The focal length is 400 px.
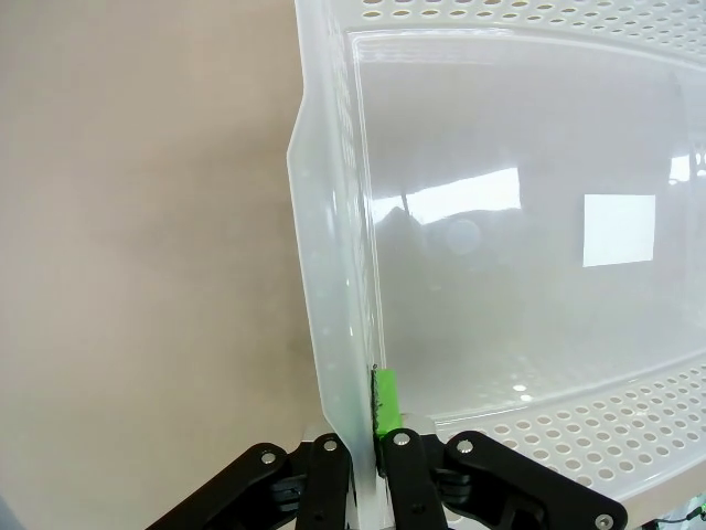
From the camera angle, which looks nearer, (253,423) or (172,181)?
(172,181)

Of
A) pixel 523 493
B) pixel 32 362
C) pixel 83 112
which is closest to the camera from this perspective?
pixel 523 493

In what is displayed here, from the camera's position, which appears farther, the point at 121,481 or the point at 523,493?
the point at 121,481

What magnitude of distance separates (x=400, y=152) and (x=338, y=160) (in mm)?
78

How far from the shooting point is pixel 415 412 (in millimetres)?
197

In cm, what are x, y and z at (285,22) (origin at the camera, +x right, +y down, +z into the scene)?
(-3.0, -10.9, 15.0)

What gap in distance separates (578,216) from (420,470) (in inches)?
5.67

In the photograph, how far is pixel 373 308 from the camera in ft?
0.59

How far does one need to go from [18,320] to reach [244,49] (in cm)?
21.5

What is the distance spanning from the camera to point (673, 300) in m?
0.18

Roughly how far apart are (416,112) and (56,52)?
0.20m

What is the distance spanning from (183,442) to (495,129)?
0.777ft

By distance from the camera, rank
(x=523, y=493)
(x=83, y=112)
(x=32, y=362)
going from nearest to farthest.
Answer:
(x=523, y=493)
(x=83, y=112)
(x=32, y=362)

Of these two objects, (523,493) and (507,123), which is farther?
(507,123)

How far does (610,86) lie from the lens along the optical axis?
15.5 cm

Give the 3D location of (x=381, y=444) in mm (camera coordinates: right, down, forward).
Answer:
(8, 50, 108)

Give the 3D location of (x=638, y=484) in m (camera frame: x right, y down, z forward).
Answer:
(0.129, 0.096, 0.128)

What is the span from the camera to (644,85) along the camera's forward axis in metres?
0.15

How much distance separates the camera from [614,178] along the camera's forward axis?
166mm

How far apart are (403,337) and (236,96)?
0.13m

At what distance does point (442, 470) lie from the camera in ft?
0.32

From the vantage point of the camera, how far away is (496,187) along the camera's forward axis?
0.551 ft

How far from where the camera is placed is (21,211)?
0.17 metres
